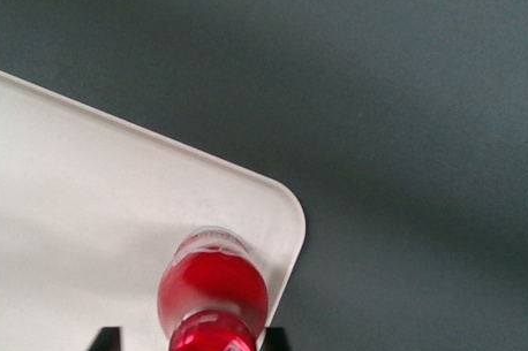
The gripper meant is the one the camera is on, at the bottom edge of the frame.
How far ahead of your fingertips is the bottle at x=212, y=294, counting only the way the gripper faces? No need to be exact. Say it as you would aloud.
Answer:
twelve millimetres
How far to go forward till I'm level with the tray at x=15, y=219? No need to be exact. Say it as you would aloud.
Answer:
one hundred fifty-six millimetres
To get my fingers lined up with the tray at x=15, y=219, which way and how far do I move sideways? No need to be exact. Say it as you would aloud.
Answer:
left one hundred twenty-nine millimetres
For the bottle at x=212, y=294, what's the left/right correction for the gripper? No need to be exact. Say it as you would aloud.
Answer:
right nine millimetres
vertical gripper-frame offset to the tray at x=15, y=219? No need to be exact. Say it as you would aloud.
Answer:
up eighteen millimetres
